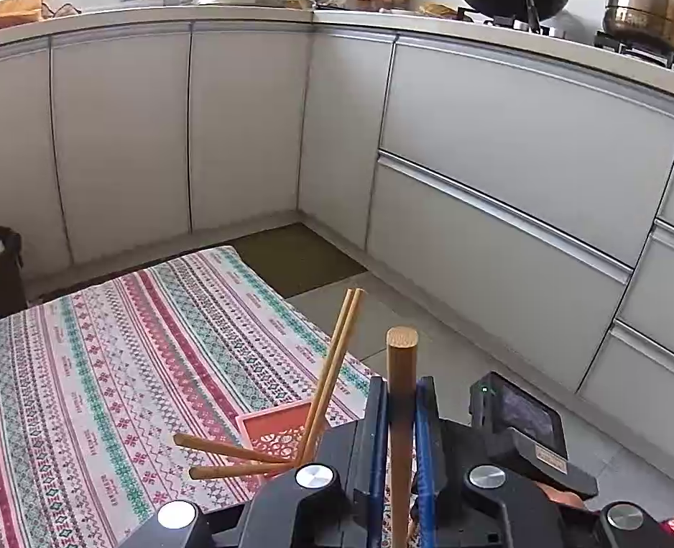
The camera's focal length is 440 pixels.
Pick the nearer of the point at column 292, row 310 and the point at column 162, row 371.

The point at column 162, row 371

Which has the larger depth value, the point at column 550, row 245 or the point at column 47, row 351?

The point at column 550, row 245

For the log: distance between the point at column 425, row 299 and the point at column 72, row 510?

102.4 centimeters

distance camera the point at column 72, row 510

35.4 centimeters

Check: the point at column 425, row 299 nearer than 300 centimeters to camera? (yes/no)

Yes

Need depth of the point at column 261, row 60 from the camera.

122.7 centimeters

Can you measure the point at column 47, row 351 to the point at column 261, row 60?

103.2 centimeters

